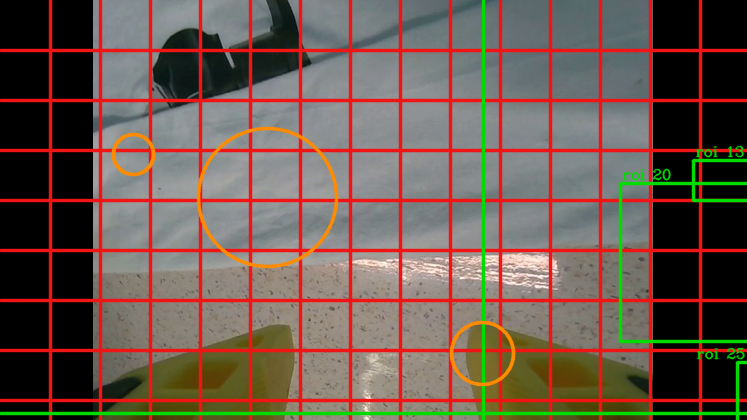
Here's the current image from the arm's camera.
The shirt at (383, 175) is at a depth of 18 cm.
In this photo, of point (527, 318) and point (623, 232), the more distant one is point (527, 318).
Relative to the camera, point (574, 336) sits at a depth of 18 cm.
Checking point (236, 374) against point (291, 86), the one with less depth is point (236, 374).
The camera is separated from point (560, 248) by 16 cm.
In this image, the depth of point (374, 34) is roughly 15 cm.
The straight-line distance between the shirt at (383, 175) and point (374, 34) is 6 cm.
